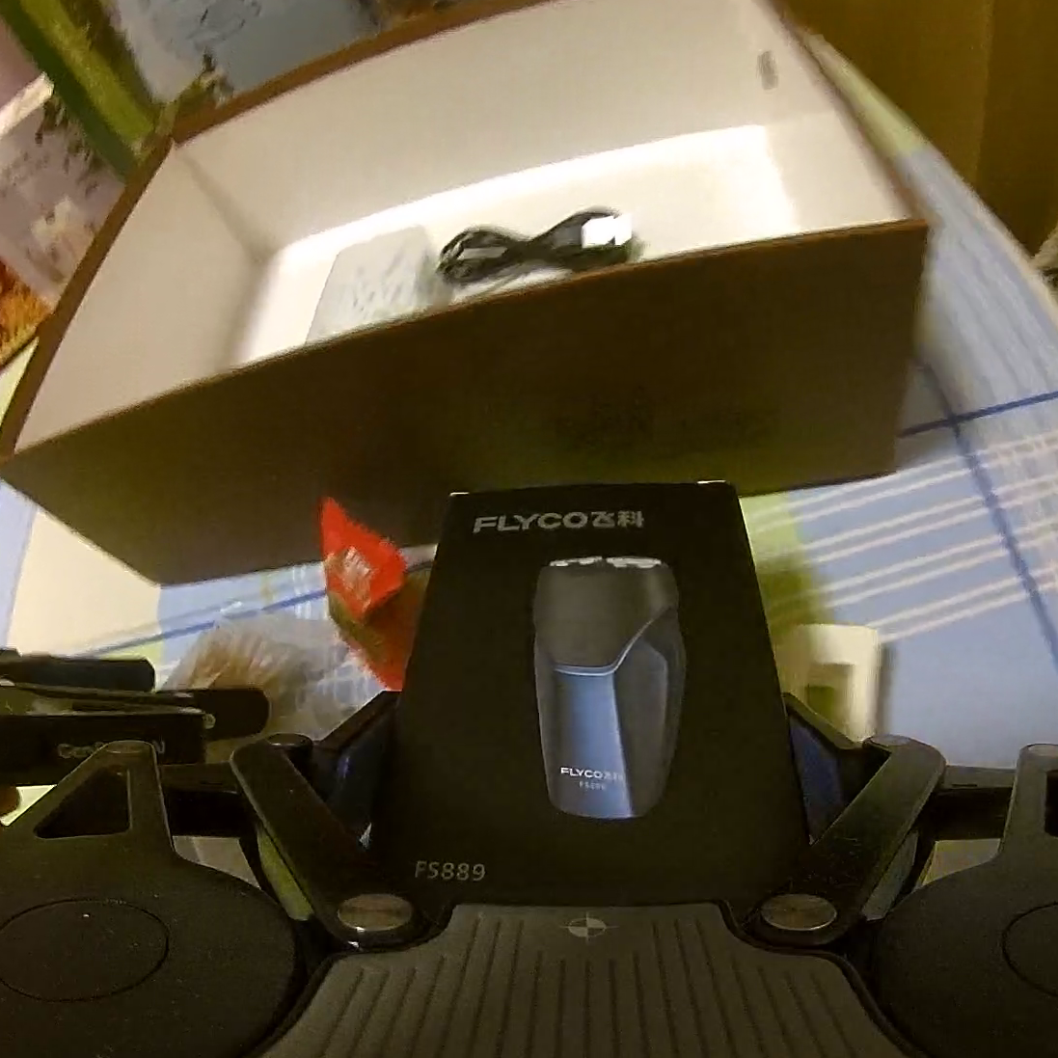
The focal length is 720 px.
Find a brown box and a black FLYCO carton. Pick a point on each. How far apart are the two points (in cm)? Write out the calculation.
Brown box: at (177, 423), depth ≈ 20.3 cm
Black FLYCO carton: at (589, 718), depth ≈ 10.2 cm
Difference in the image plane ≈ 14.6 cm
Depth difference = 20.3 − 10.2 = 10.1 cm
Distance = √(difference in the image plane² + depth difference²) = √(14.6² + 10.1²) = 17.8 cm
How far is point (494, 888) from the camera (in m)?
0.091
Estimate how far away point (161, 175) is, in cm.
32.9
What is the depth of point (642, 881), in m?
0.091
